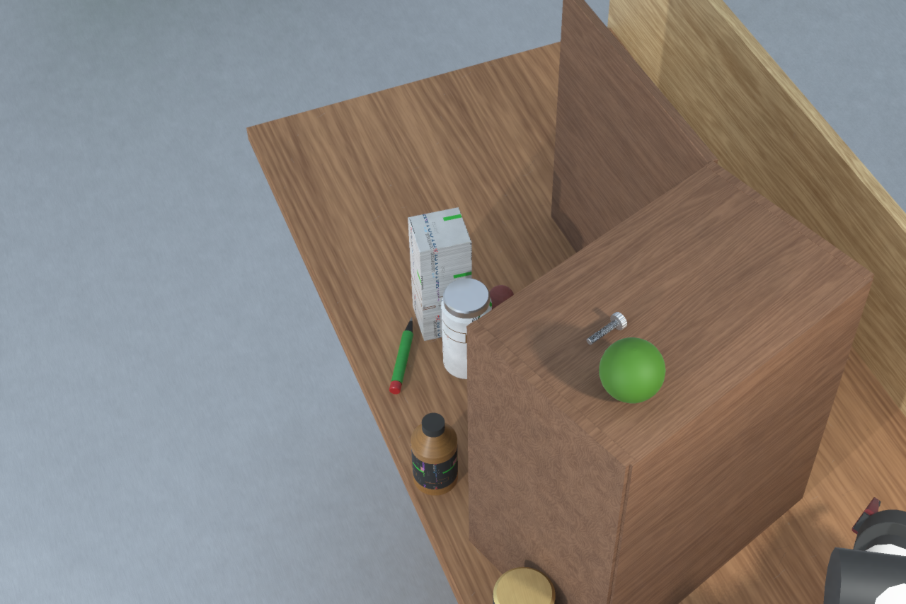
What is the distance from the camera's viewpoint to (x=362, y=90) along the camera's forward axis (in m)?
3.545

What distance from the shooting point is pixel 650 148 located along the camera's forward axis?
179.1 centimetres

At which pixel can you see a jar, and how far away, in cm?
(456, 317), 190.8 cm

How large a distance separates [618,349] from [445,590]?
4.379 ft

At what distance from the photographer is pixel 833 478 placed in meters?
1.890

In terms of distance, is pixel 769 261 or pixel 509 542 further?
pixel 509 542

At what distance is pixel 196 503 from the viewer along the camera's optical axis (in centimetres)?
275.4

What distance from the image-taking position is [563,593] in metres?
1.675

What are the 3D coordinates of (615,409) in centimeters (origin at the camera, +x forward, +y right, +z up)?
(142.5, 16.5, -10.9)

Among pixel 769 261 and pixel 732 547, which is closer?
pixel 769 261

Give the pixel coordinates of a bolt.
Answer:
(614, 323)

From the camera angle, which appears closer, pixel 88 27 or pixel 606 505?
pixel 606 505

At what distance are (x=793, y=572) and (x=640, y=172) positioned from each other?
21.78 inches

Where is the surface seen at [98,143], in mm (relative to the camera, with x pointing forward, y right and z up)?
(3430, -867, 387)

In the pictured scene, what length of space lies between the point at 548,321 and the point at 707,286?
18.1 centimetres

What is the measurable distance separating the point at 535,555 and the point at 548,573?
1.02 inches

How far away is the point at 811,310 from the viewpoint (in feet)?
4.943

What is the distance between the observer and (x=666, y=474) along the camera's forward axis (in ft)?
4.785

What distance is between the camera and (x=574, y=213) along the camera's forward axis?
2.112 metres
